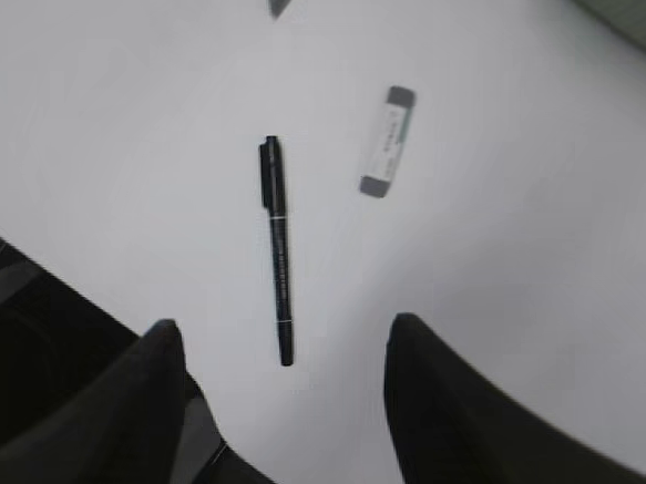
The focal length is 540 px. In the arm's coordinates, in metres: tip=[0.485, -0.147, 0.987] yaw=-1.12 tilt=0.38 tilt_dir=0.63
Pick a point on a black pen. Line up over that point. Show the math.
Black pen: pixel (270, 152)
Spot straight below the gripper: (307, 271)
Error right in the picture ~ -0.021 m
Error up in the picture ~ 0.070 m
Picture right, in the arm's axes = (cos(yaw), sin(yaw)) = (cos(-1.12), sin(-1.12)) = (0.436, -0.900)
Picture up, in the arm's axes = (-sin(yaw), cos(yaw)) = (0.900, 0.436)
Move = error right * picture right + error up * picture up = -0.021 * (0.436, -0.900) + 0.070 * (0.900, 0.436) = (0.054, 0.049) m
Goal = tip + move = (0.485, -0.147) + (0.054, 0.049) = (0.539, -0.098) m
Length of the move = sqrt(0.054**2 + 0.049**2) = 0.073 m
Lined up before moving (within 0.02 m)? 0.073 >= 0.02, so no
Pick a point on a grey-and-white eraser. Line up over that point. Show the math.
Grey-and-white eraser: pixel (376, 182)
Spot straight below the gripper: (307, 271)
Error right in the picture ~ 0.040 m
Error up in the picture ~ 0.052 m
Picture right, in the arm's axes = (cos(yaw), sin(yaw)) = (cos(-1.12), sin(-1.12)) = (0.436, -0.900)
Picture up, in the arm's axes = (-sin(yaw), cos(yaw)) = (0.900, 0.436)
Move = error right * picture right + error up * picture up = 0.040 * (0.436, -0.900) + 0.052 * (0.900, 0.436) = (0.064, -0.013) m
Goal = tip + move = (0.485, -0.147) + (0.064, -0.013) = (0.549, -0.160) m
Length of the move = sqrt(0.064**2 + (-0.013)**2) = 0.065 m
Lined up before moving (within 0.02 m)? 0.065 >= 0.02, so no
